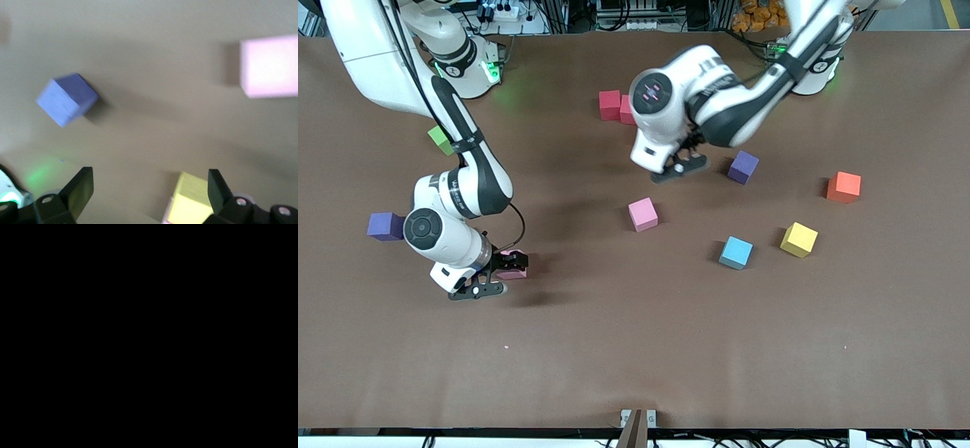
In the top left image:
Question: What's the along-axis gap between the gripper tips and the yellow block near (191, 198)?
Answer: 13.3 centimeters forward.

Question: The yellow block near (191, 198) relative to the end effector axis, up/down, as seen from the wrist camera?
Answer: Nudge it 9.7 centimeters down.

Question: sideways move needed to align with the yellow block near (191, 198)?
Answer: 5.4 centimeters to the right, roughly.

